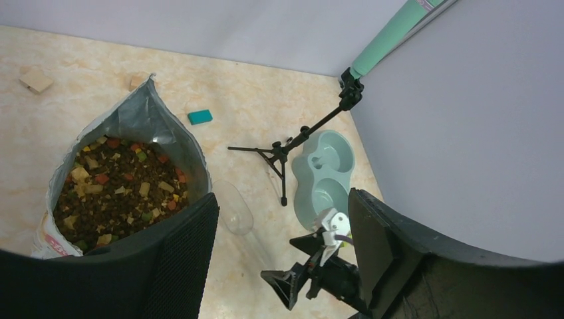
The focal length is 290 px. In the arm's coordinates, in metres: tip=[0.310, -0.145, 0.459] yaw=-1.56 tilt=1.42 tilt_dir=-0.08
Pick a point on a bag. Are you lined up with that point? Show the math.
Bag: pixel (140, 121)
Spot straight below the gripper: (142, 282)
Error right in the picture: about -0.075 m
Error up in the picture: about 0.146 m
Picture right, in the arm's axes = (cos(yaw), sin(yaw)) = (cos(-1.56), sin(-1.56)) = (0.011, -1.000)
Picture up, in the arm's axes = (-sin(yaw), cos(yaw)) = (1.000, 0.011)
Move = error right * picture right + error up * picture up = -0.075 * (0.011, -1.000) + 0.146 * (1.000, 0.011) = (0.145, 0.077) m
Goal = tip + move = (0.310, -0.145) + (0.145, 0.077) = (0.455, -0.068) m
Length of the move = sqrt(0.145^2 + 0.077^2) = 0.164 m
Lined up (within 0.02 m)? 0.164 >= 0.02, so no
